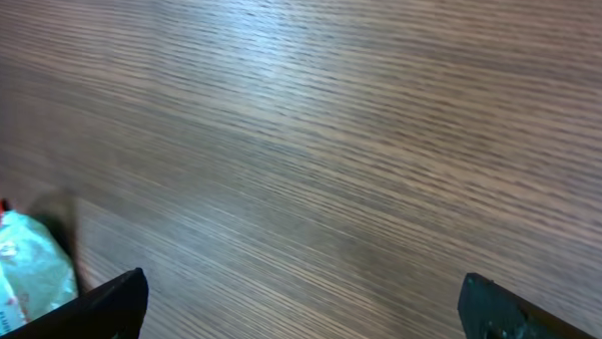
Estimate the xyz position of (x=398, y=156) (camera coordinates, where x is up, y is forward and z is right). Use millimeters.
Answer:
(6, 142, 43)

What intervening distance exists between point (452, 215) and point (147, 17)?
0.635 feet

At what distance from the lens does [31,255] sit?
0.23 m

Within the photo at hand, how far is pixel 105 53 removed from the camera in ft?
0.68

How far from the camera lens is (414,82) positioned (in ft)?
0.44

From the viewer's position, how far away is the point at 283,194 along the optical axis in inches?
6.62

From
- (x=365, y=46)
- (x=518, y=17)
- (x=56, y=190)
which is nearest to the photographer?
(x=518, y=17)

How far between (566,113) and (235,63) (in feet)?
0.47

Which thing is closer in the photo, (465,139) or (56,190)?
(465,139)

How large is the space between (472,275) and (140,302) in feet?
0.31

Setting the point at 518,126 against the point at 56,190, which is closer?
the point at 518,126

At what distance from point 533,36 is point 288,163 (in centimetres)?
11.2

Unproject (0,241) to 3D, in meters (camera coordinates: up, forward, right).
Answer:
(-0.051, 0.231, -0.214)

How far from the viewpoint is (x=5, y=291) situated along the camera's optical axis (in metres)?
0.22

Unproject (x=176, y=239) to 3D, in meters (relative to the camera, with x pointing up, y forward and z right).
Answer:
(-0.044, 0.205, -0.078)

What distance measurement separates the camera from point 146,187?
20.9 cm

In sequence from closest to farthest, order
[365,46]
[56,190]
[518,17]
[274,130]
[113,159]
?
[518,17] → [365,46] → [274,130] → [113,159] → [56,190]

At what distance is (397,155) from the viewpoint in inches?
5.60

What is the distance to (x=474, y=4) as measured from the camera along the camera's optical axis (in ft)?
0.40

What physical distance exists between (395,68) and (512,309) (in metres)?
0.10

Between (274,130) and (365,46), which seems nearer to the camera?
(365,46)

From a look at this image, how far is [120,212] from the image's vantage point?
0.731ft

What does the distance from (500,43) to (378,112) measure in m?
0.05
